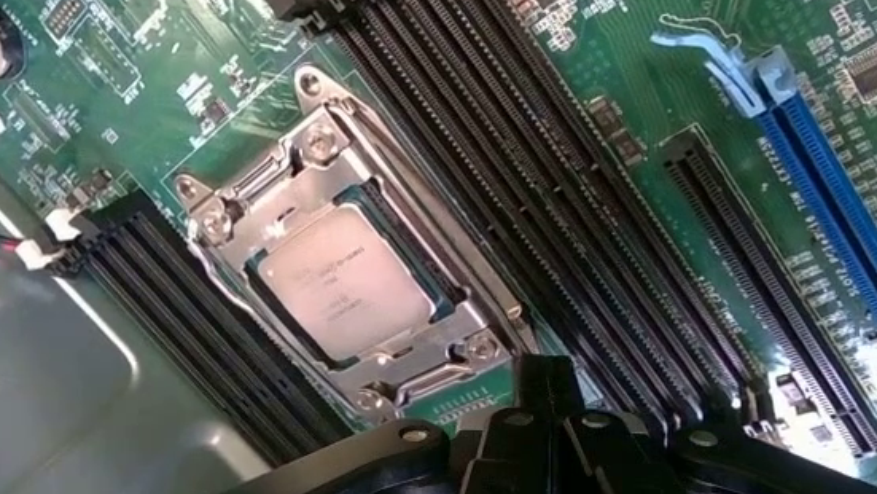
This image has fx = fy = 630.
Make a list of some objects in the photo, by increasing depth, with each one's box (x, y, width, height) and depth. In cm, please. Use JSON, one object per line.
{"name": "black pcie slot", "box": [334, 24, 336, 397], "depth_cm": 16.2}
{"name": "silver cpu processor", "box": [175, 65, 358, 357], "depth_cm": 16.6}
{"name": "metal cpu socket", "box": [256, 204, 179, 158], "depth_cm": 17.1}
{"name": "black pcie slot", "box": [56, 191, 294, 274], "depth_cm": 19.5}

